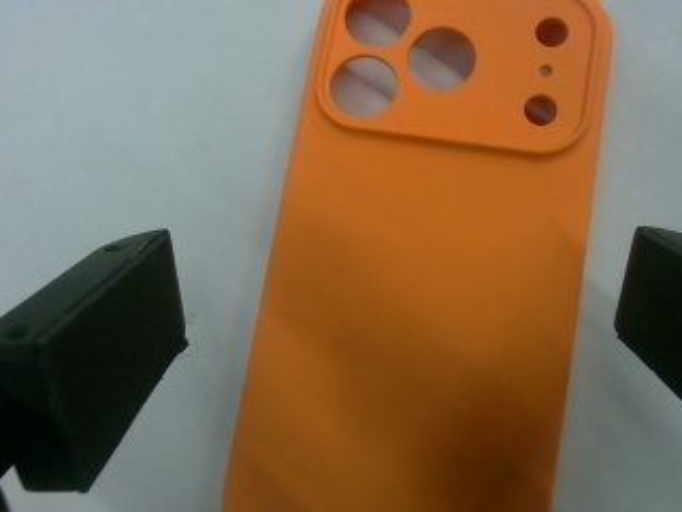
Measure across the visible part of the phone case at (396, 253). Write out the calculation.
True size ≈ 7.4 cm
Edge pixels: (275, 237), (579, 279)
Apparent size = sqrt((579 - 275)^2 + (279 - 237)^2) = 307 px
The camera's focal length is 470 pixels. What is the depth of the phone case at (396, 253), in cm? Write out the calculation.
Distance = focal length * true size / apparent size = 470 * 7.4 / 307 = 11.3 cm
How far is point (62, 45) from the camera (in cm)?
14.3
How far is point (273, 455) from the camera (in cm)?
11.0
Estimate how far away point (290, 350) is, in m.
0.113
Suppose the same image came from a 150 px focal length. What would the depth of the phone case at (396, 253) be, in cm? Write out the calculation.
Distance = focal length * true size / apparent size = 150 * 7.4 / 307 = 3.6 cm
